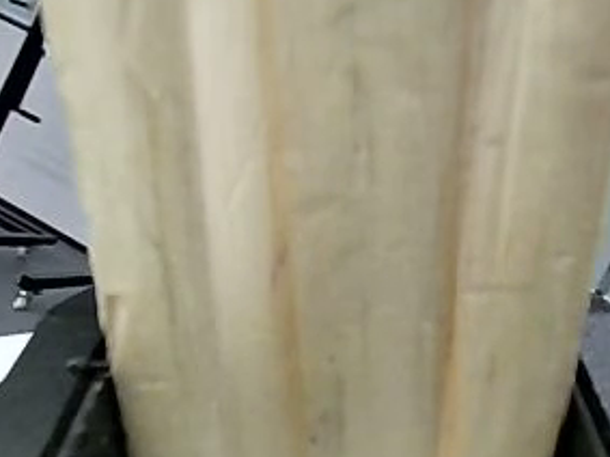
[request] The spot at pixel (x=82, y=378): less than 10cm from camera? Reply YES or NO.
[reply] YES
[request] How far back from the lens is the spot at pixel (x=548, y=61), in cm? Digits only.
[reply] 4.9
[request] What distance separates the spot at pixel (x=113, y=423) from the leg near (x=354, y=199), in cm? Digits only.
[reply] 3.3
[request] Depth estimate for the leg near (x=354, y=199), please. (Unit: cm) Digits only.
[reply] 5.6
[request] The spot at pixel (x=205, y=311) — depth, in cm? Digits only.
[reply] 6.1
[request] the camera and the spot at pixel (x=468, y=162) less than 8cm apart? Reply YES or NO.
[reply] YES
